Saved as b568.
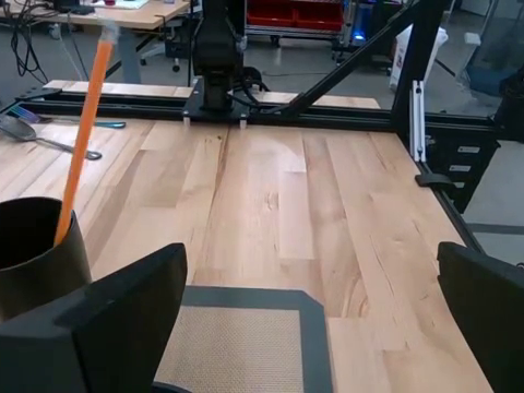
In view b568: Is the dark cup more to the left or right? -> left
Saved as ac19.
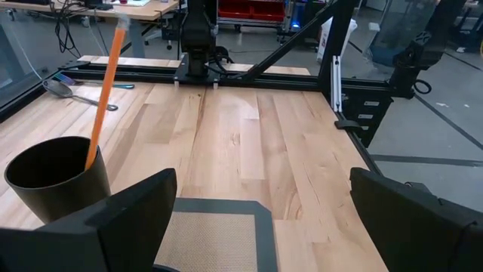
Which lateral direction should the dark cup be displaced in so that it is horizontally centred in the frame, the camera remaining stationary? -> right
